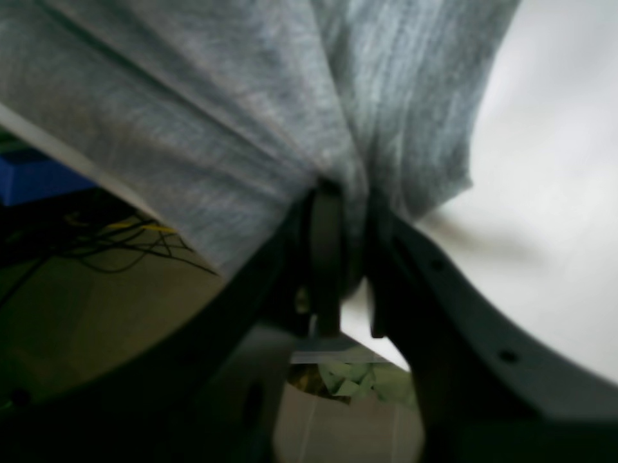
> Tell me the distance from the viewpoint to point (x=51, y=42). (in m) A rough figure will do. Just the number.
0.12
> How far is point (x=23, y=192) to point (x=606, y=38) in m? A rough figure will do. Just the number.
0.36
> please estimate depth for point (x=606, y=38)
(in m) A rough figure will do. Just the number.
0.09
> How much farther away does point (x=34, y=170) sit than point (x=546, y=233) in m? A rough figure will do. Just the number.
0.17
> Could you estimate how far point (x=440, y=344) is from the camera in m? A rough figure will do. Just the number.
0.06
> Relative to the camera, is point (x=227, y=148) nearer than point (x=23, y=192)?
Yep.
